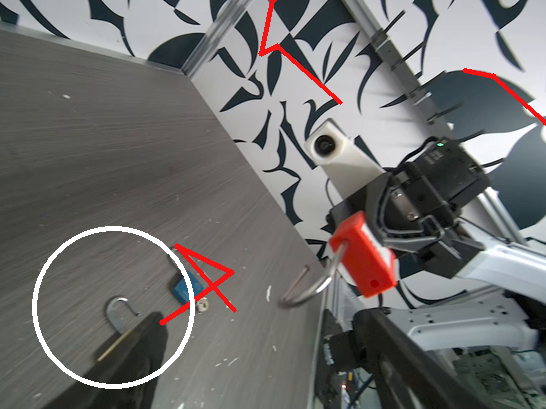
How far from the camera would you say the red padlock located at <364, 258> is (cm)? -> 13
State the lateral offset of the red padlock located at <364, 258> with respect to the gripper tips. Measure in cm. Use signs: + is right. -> 6
